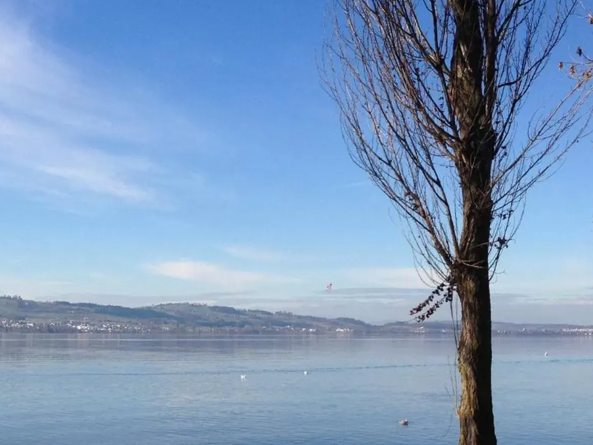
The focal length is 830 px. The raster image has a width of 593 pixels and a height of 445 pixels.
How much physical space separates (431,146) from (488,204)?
1249 millimetres

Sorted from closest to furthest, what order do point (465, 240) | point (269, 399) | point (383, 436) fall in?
point (465, 240) → point (383, 436) → point (269, 399)

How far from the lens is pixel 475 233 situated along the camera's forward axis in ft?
41.8

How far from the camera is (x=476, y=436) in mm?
12409

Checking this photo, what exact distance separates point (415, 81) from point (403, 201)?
1889mm

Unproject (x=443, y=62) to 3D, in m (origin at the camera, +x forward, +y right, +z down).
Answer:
(12.94, 2.21, -2.42)

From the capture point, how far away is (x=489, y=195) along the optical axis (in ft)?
41.8

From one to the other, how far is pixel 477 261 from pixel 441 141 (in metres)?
1.91

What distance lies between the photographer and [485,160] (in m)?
12.8

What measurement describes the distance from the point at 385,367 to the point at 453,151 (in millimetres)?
69414

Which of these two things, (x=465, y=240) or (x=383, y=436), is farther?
(x=383, y=436)

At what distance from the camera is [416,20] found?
13037 mm

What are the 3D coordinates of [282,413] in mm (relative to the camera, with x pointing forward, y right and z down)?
(39134, -651, 9028)

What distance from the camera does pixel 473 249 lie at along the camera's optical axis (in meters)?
12.7

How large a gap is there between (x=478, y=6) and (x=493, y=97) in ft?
4.53

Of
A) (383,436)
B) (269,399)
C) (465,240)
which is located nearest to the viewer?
(465,240)

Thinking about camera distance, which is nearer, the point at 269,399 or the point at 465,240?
the point at 465,240

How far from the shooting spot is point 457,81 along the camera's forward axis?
1289 cm

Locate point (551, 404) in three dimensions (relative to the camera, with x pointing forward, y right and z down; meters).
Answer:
(44.96, 13.44, 9.66)

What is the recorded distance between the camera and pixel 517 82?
1308cm

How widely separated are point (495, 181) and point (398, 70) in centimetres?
226

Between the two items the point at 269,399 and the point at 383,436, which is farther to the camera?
the point at 269,399

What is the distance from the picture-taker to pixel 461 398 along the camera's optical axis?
41.6 feet
